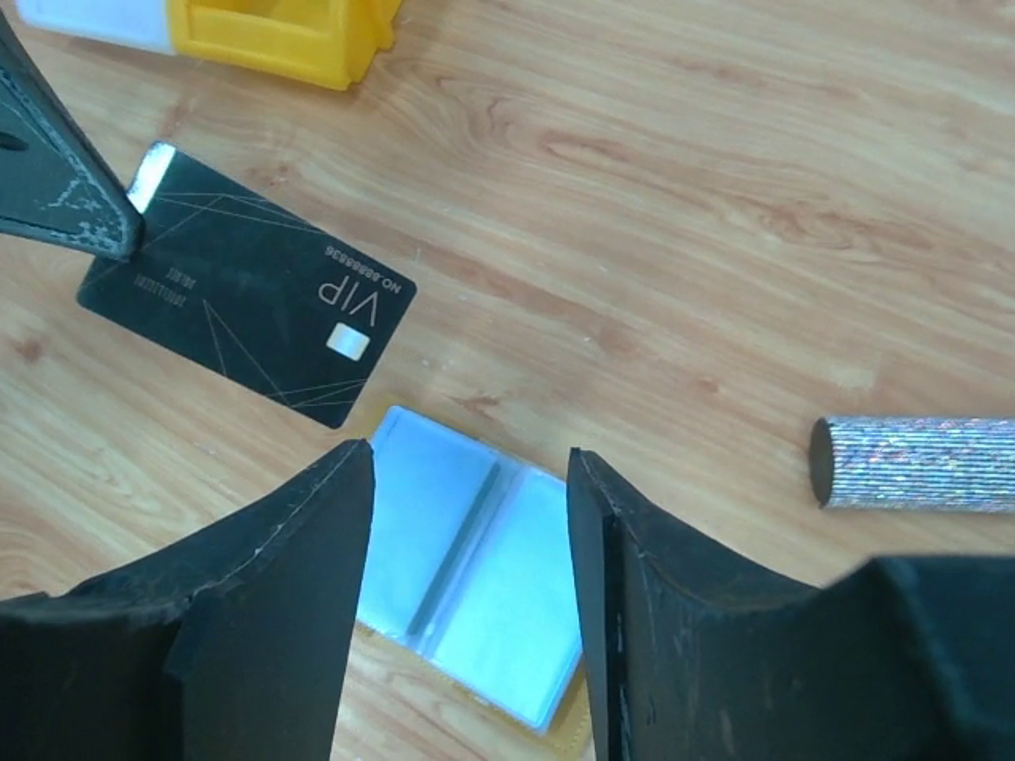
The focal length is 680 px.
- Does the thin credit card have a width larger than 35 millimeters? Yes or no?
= Yes
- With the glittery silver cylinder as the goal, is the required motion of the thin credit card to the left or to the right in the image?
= right
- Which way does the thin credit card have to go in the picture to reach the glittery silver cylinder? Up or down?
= down
